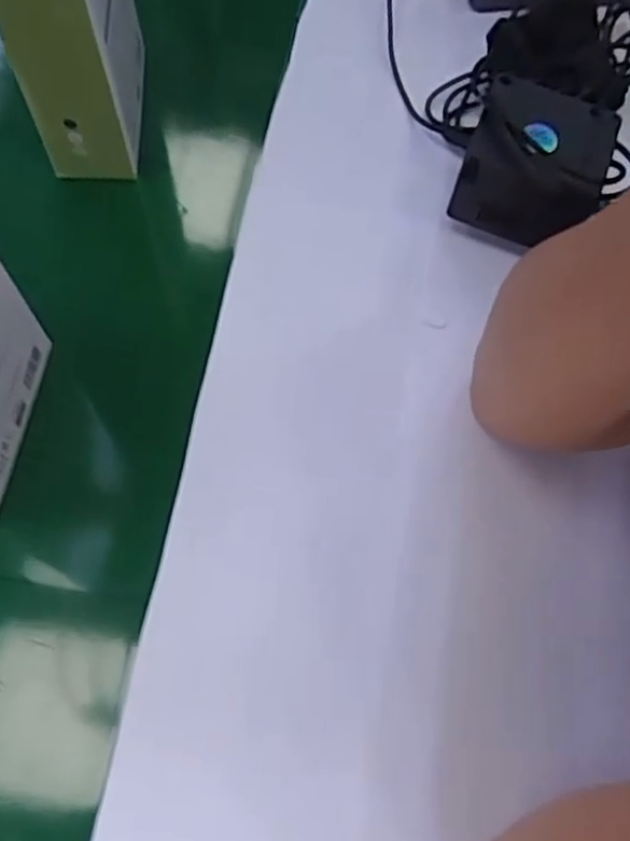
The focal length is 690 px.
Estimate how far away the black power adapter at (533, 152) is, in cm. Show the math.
Edges: (563, 94), (509, 243)
Actual size: about 9.1 cm
Apparent size = sqrt((563 - 509)^2 + (243 - 94)^2) = 158 px
Depth = focal length * actual size / apparent size = 690 * 9.1 / 158 = 39.7 cm
